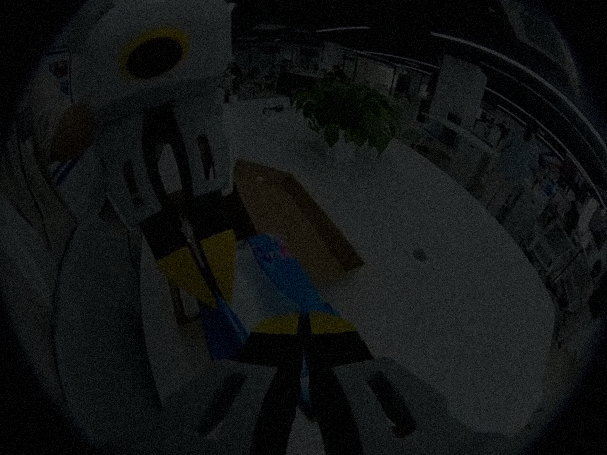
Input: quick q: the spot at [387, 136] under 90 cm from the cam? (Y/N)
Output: Y
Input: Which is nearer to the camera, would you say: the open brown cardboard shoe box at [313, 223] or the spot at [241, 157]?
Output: The open brown cardboard shoe box at [313, 223]
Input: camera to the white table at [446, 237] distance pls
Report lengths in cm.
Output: 46.2 cm
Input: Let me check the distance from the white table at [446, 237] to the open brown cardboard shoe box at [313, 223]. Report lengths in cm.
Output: 38.5 cm
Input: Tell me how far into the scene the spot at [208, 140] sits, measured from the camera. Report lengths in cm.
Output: 9.5 cm
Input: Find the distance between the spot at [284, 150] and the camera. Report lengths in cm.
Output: 70.9 cm
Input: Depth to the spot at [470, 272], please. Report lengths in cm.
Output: 38.0 cm
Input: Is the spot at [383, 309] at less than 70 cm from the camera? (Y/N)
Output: Y
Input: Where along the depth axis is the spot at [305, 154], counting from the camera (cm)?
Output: 69.3 cm
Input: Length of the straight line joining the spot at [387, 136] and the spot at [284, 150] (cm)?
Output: 37.3 cm
